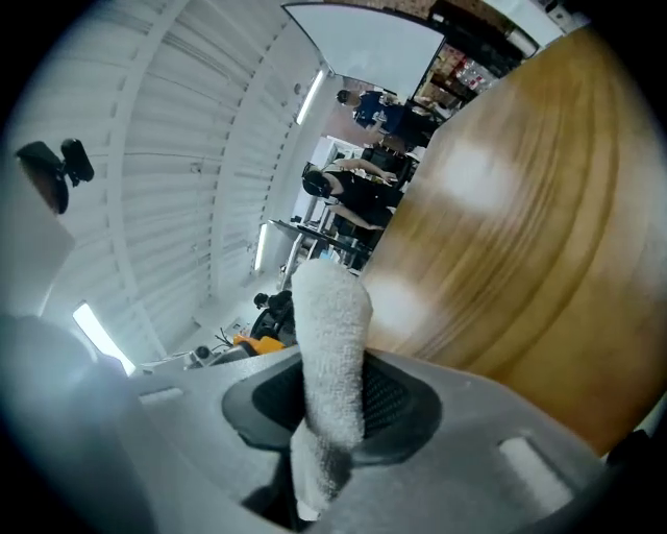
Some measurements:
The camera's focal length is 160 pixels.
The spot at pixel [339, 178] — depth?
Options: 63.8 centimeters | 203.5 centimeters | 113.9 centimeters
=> 113.9 centimeters
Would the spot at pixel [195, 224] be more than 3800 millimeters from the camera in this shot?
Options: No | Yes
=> No
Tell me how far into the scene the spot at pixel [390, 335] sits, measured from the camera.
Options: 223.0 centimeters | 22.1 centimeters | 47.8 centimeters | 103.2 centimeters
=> 22.1 centimeters
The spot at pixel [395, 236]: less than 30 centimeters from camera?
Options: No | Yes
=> No
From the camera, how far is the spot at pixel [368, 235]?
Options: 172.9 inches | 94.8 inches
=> 94.8 inches
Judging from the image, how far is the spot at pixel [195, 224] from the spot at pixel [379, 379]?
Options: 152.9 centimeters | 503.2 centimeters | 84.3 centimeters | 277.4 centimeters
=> 277.4 centimeters
